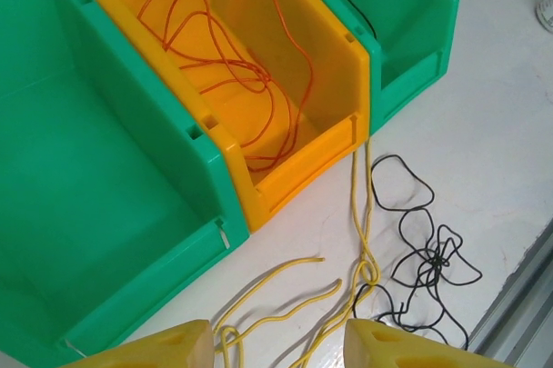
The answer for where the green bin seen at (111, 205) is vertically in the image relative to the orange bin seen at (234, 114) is down.
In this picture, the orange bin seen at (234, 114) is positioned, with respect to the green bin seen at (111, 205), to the right.
